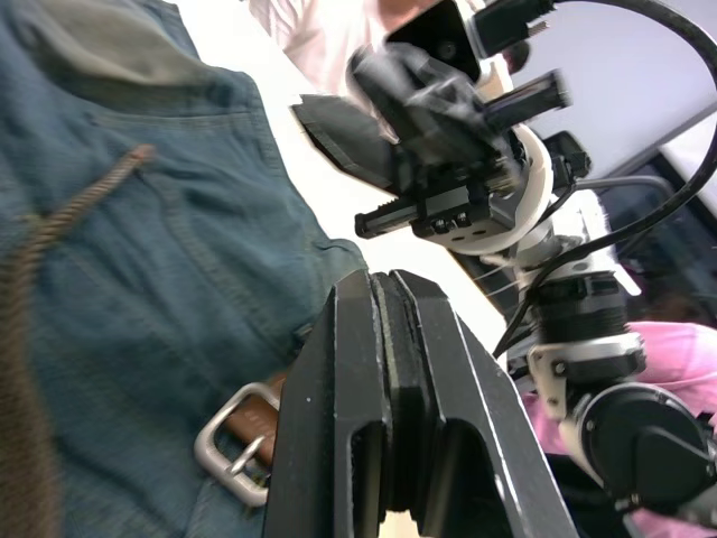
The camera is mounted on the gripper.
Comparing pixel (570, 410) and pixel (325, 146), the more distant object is pixel (570, 410).
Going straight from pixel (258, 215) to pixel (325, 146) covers 12.7 cm.
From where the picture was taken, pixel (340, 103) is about 18.0 cm away.
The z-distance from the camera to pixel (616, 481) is 24.6 cm.
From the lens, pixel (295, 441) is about 5.8 cm away.
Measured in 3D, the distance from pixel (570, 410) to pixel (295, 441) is 26.2 cm.
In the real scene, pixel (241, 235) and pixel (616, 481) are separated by 25.9 cm, point to point.
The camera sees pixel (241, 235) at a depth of 26.9 cm.
